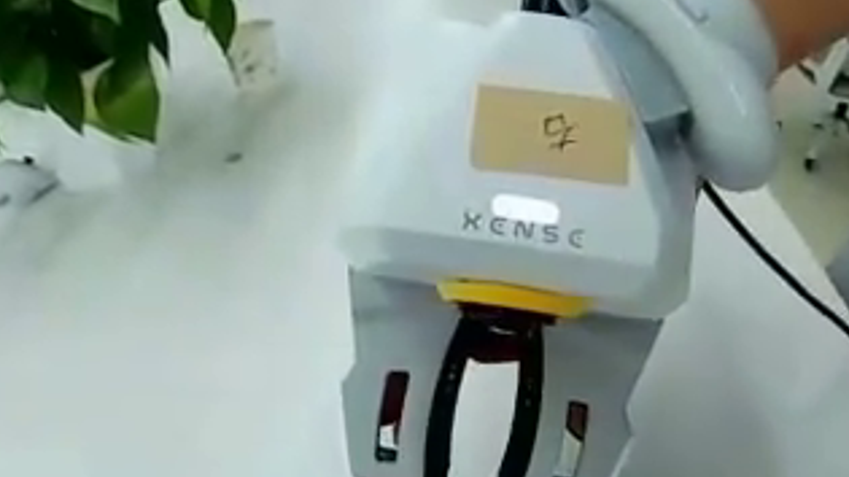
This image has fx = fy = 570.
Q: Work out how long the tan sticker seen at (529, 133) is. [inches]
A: approx. 1.0 in
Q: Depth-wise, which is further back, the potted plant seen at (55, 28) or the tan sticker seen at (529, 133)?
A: the potted plant
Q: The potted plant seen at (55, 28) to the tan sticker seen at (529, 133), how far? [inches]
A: approx. 16.9 in
